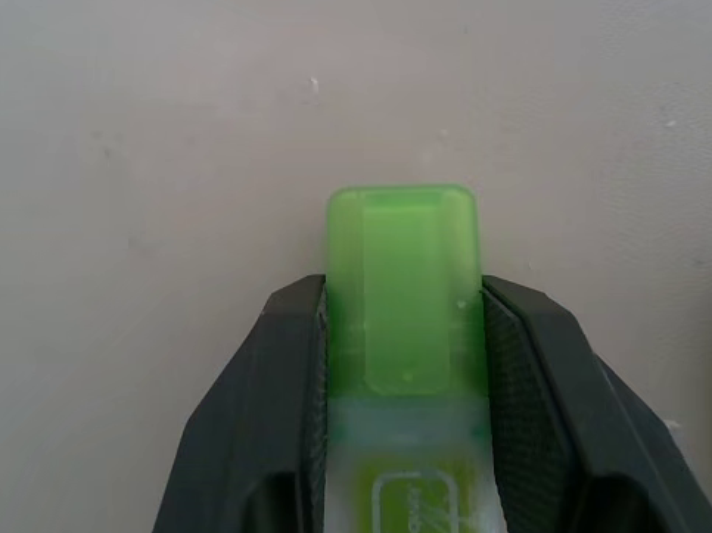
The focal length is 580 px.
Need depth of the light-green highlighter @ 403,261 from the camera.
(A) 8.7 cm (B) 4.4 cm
(A) 8.7 cm
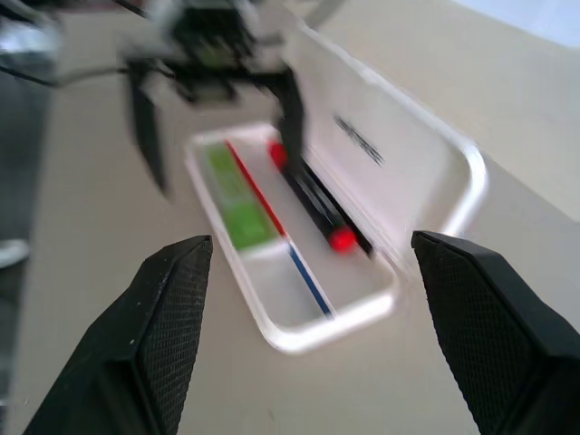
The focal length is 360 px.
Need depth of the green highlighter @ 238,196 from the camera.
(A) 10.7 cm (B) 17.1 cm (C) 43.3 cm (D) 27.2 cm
(D) 27.2 cm
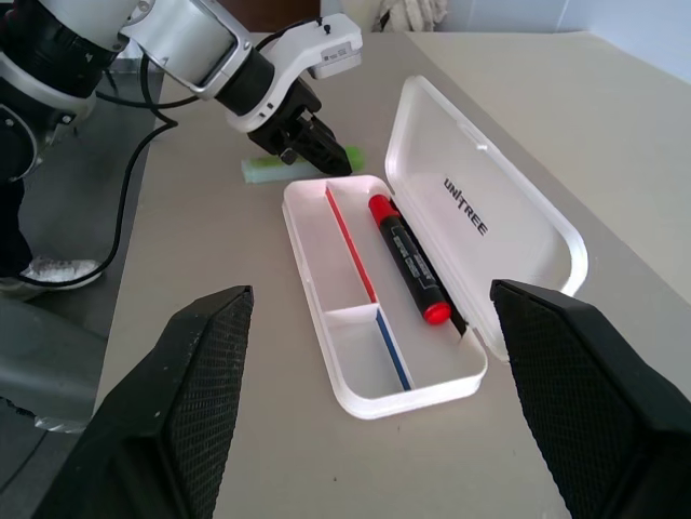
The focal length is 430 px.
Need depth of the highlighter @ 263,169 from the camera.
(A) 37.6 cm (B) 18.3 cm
(A) 37.6 cm
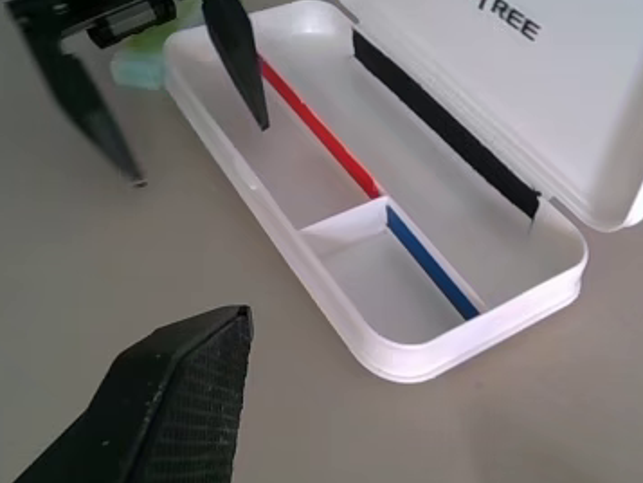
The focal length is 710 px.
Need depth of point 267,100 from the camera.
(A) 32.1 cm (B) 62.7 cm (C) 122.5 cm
(A) 32.1 cm
